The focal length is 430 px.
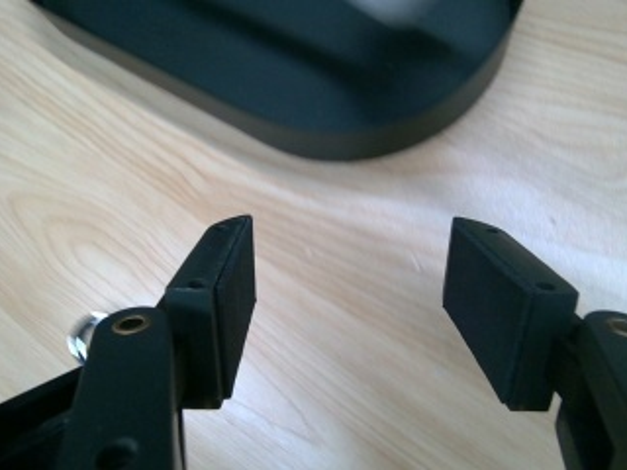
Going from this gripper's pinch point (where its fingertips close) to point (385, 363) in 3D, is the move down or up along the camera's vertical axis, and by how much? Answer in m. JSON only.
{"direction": "down", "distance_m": 0.045}

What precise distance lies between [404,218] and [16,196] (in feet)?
0.669

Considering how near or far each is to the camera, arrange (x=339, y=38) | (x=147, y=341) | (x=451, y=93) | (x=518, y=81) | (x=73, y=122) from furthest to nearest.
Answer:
(x=73, y=122), (x=339, y=38), (x=518, y=81), (x=451, y=93), (x=147, y=341)

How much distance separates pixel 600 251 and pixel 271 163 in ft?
0.469

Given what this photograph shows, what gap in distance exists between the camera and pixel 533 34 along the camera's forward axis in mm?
194

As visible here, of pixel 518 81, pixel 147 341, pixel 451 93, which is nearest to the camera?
pixel 147 341

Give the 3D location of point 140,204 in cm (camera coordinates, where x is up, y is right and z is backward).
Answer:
(1.5, -8.6, -21.1)

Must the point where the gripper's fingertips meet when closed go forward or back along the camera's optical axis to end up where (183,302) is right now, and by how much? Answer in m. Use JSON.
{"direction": "back", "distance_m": 0.042}

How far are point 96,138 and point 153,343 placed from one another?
20.2 centimetres

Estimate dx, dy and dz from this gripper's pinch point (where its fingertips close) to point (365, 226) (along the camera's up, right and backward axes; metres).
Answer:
(0.010, 0.013, -0.073)

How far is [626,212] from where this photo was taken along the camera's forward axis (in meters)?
0.166

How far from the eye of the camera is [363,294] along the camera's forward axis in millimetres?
178

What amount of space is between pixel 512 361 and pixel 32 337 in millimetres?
215

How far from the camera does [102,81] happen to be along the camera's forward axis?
0.238 m

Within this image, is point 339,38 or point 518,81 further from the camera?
point 339,38

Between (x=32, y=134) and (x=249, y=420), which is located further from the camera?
(x=32, y=134)

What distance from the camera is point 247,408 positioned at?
0.175 meters

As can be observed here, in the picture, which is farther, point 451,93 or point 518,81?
point 518,81

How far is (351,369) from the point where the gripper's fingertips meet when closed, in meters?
0.076

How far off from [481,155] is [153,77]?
0.168 meters

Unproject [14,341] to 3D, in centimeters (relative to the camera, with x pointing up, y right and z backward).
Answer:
(-5.2, -14.4, -20.5)

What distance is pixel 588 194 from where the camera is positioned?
0.558 feet

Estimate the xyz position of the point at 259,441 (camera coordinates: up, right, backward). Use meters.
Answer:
(-0.083, -0.022, -0.171)

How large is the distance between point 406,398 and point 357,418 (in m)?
0.021

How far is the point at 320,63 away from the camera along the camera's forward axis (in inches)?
8.24

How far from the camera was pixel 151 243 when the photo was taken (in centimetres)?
20.4

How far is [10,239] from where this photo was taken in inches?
8.71
